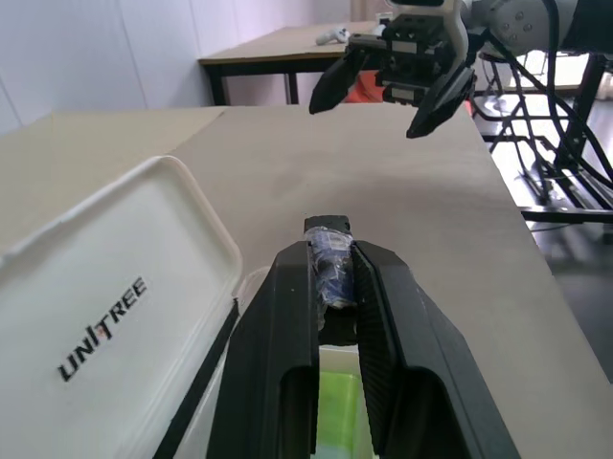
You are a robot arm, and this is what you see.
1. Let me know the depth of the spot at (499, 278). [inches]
9.5 in
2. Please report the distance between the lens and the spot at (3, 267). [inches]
4.5 in
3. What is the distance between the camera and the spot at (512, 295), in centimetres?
22.6 cm
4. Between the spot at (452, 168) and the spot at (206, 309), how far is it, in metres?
0.297 m
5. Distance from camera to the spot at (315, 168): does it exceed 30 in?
no
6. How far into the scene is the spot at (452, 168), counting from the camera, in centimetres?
38.7 cm
